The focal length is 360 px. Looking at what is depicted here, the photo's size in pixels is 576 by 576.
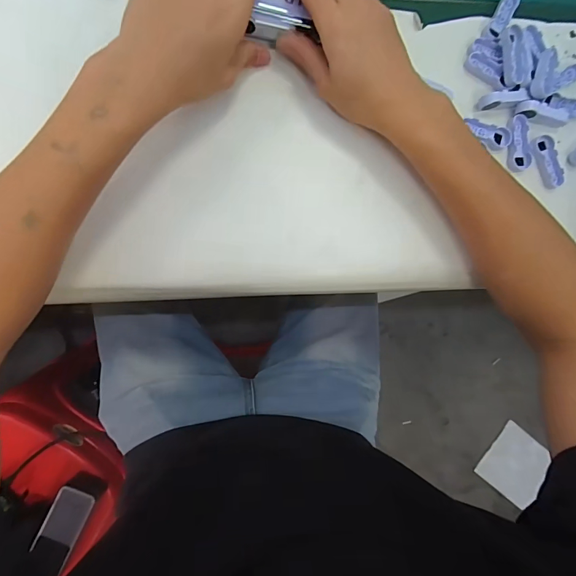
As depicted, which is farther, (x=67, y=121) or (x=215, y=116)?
(x=215, y=116)

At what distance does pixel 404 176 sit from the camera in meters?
0.306

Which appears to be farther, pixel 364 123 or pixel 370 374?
pixel 370 374

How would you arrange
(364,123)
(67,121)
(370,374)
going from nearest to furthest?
(67,121) < (364,123) < (370,374)

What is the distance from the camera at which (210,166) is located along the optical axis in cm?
31.4

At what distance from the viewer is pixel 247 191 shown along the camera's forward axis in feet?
1.054

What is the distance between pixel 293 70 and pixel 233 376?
0.385 metres

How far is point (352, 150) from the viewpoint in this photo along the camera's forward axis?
0.311m

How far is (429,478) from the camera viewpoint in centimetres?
103.5

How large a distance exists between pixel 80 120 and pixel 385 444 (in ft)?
3.600

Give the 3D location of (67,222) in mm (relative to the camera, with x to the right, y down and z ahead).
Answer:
(-150, -44, 246)

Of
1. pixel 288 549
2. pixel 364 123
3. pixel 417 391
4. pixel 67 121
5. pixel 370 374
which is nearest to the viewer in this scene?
pixel 67 121

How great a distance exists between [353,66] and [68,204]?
227 millimetres

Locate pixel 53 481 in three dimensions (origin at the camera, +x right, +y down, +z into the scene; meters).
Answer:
(-0.366, 0.303, 0.565)

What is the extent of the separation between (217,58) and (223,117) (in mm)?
55

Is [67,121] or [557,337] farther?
[557,337]

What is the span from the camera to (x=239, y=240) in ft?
1.069

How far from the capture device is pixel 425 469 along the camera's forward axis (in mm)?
1031

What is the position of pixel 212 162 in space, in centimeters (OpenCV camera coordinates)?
(-6.5, -10.9, 31.4)

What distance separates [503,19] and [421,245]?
0.746 ft

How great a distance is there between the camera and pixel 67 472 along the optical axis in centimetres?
57.2

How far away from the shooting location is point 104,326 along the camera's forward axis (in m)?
0.491

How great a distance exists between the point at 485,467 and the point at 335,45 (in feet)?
3.883
